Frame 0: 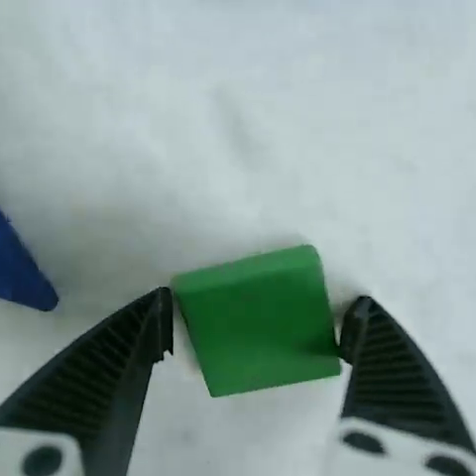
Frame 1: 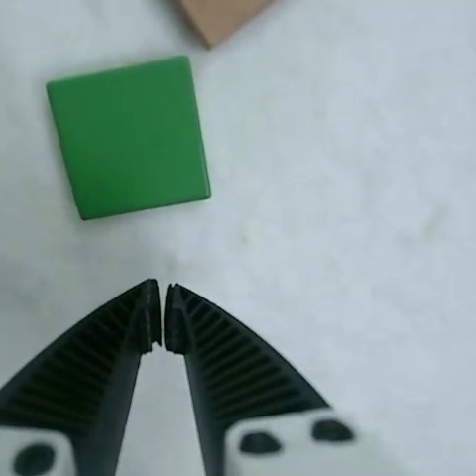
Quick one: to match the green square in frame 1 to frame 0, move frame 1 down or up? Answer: down
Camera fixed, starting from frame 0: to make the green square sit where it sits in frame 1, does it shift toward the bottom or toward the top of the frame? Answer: toward the top
